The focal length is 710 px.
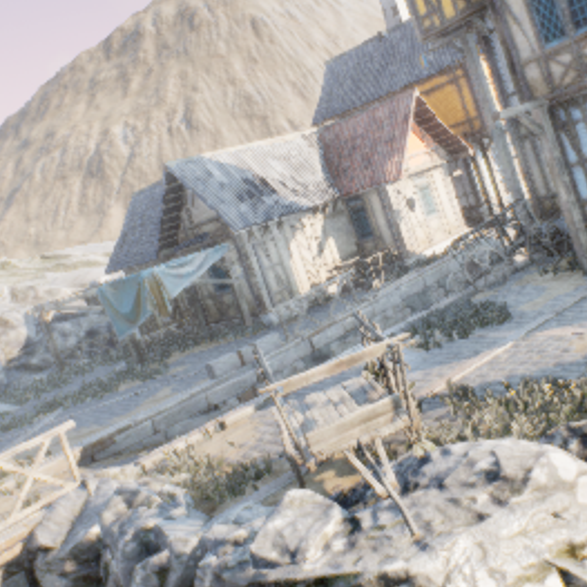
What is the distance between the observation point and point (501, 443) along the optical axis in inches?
284

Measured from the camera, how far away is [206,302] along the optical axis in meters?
27.2

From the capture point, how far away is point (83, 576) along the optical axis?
11.2 meters

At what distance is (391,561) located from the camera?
664 centimetres

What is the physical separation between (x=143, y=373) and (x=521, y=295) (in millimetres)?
12154

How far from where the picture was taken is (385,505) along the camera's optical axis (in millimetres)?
7582

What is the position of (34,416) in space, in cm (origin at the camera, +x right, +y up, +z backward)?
(-748, -345, -2252)

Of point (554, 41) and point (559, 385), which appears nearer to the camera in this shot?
point (559, 385)

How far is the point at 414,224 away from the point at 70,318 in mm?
17840

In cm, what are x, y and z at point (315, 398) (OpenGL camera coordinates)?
(37, -143, -1037)

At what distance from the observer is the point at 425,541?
6764mm

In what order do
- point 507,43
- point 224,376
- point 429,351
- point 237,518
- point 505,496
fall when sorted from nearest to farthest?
point 505,496 → point 237,518 → point 429,351 → point 507,43 → point 224,376

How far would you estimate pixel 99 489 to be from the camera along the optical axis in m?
12.4

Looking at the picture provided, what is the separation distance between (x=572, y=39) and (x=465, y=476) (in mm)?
10609

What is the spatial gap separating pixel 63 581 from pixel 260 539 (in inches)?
182

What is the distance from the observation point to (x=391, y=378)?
32.3 feet

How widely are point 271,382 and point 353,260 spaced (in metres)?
18.0

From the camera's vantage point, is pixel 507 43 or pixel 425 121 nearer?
pixel 507 43

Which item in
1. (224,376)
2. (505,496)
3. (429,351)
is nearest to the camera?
(505,496)

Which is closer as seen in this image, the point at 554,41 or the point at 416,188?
the point at 554,41

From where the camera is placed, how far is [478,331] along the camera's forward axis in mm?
14324

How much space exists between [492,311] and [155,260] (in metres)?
16.6

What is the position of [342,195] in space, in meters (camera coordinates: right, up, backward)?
(1.98, 3.86, -26.96)
